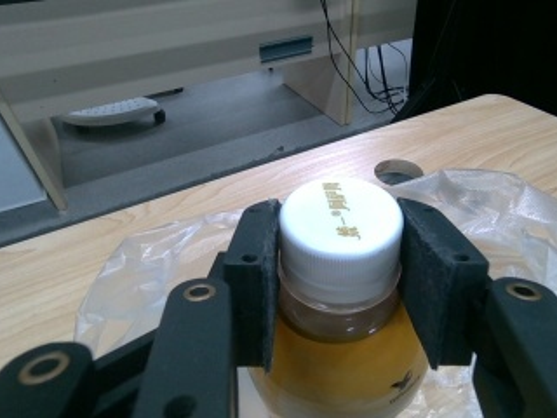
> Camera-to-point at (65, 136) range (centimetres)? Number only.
174.7
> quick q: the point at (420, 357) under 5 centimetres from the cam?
no
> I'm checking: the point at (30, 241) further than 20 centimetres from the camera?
yes
